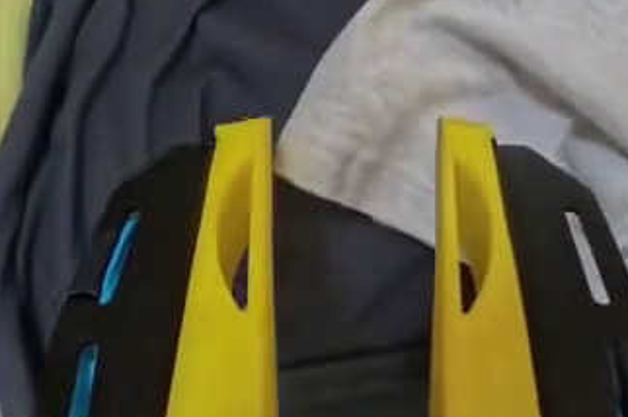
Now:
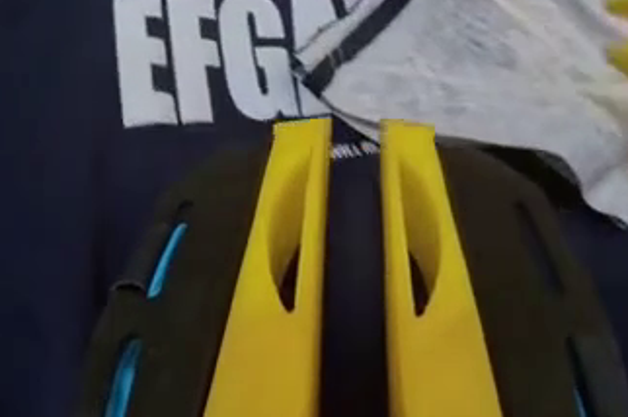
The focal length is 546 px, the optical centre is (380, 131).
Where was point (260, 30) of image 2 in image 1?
out of view
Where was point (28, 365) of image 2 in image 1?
out of view
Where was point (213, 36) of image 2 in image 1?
out of view
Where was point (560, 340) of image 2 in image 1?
on the gripper
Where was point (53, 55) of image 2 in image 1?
out of view
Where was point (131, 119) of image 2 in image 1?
out of view
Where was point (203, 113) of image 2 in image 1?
out of view
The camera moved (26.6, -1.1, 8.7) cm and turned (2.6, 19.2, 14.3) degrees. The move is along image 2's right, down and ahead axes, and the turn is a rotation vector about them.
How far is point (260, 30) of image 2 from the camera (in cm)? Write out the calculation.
In image 1: out of view, so can't triangulate
Depth ≈ 26.0 cm
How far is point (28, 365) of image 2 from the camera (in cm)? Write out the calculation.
In image 1: out of view, so can't triangulate
Depth ≈ 17.5 cm
